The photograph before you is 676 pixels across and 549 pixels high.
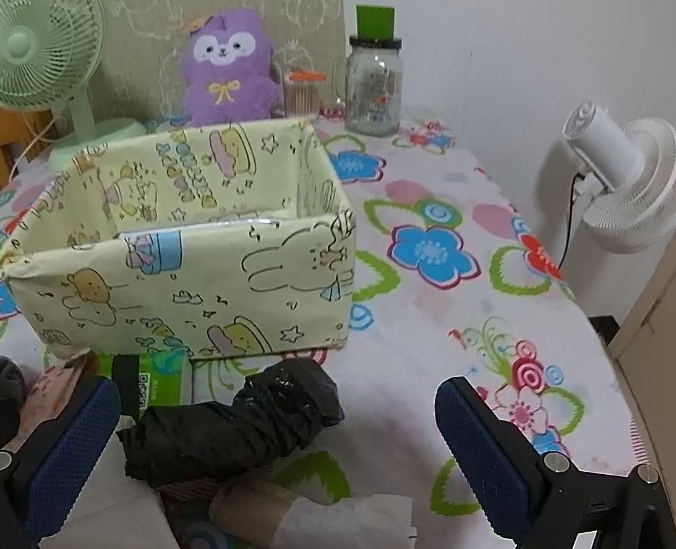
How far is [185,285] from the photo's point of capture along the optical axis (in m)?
0.177

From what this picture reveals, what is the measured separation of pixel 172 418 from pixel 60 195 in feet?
0.612

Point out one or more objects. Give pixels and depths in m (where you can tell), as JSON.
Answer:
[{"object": "green fan", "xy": [39, 52], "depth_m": 0.294}, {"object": "white fan", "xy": [633, 194]}, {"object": "black bag roll", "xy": [243, 429], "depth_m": 0.154}, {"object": "paper-wrapped roll", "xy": [317, 522], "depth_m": 0.146}, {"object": "purple plush", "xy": [231, 70], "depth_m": 0.457}, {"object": "jar", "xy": [373, 89], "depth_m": 0.476}]

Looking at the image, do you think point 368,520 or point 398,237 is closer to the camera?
point 368,520

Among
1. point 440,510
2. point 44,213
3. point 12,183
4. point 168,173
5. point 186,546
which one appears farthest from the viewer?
point 12,183

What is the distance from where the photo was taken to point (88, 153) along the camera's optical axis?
9.87 inches

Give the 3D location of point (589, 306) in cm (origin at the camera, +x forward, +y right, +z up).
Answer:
(107.3, 85.3, -10.7)

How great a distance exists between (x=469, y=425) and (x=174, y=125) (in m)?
0.625

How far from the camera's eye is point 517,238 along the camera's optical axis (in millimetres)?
348

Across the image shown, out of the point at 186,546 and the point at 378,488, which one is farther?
the point at 378,488

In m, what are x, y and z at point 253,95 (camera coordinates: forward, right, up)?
(0.476, -0.109, 0.248)

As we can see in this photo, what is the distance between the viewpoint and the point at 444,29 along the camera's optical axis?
54.2 cm

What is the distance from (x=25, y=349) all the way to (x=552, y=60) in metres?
0.895

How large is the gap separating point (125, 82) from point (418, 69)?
51.9 centimetres

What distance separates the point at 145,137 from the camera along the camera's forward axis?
10.34 inches

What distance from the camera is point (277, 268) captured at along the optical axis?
7.19 inches

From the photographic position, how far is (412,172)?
1.429ft

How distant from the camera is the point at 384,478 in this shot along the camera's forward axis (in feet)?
0.589
